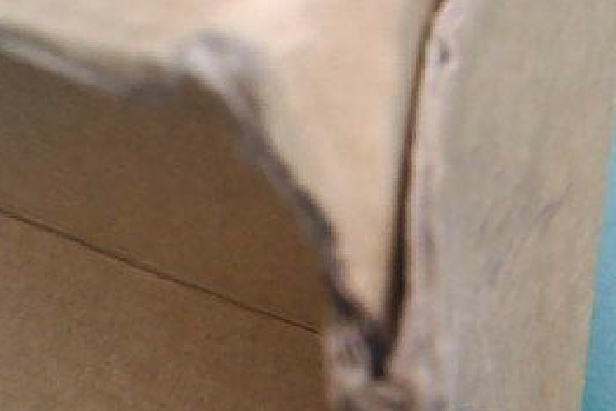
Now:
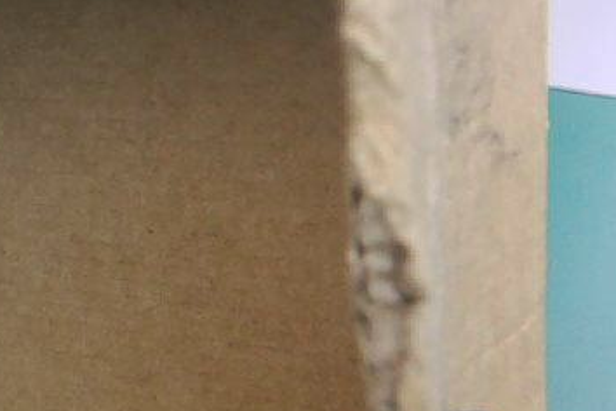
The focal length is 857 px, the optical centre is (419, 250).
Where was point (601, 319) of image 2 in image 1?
out of view
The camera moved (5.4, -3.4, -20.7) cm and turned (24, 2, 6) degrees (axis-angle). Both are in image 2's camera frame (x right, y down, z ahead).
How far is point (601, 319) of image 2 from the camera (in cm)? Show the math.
In image 1: out of view, so can't triangulate
Depth by eye ≈ 55.1 cm
